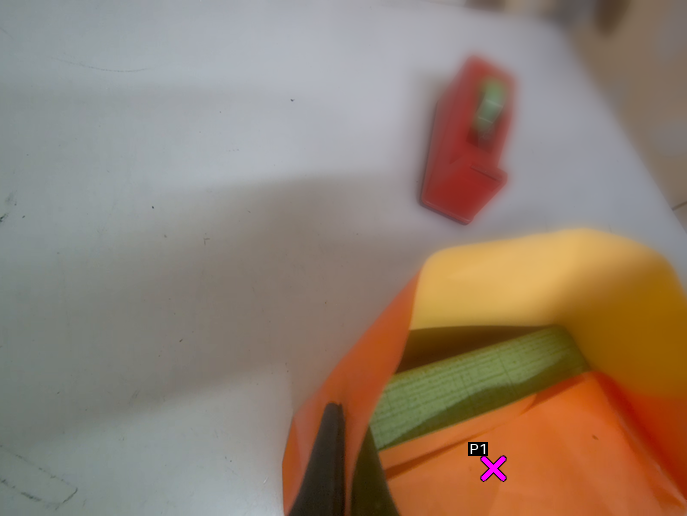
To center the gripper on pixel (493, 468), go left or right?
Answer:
right
